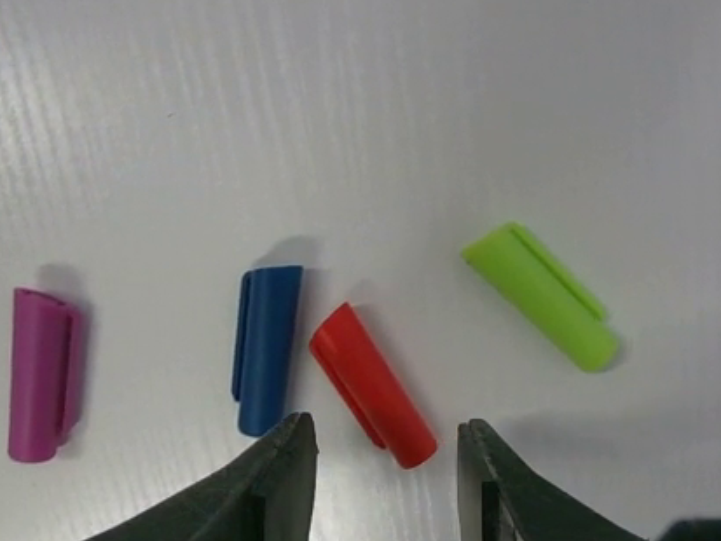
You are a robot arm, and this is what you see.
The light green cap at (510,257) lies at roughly 0.156m from the camera.
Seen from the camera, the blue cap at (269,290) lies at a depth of 0.157m.
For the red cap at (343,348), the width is 0.014m.
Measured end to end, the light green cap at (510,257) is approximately 0.041m.
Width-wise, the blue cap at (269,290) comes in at 0.013m.
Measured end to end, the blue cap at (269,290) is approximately 0.040m.
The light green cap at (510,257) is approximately 0.015m in width.
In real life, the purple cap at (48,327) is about 0.041m long.
